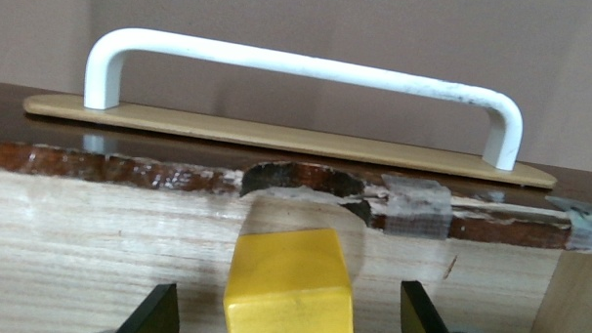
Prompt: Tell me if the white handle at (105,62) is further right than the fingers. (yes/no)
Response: No.

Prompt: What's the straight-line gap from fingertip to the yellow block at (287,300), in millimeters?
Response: 24 mm.

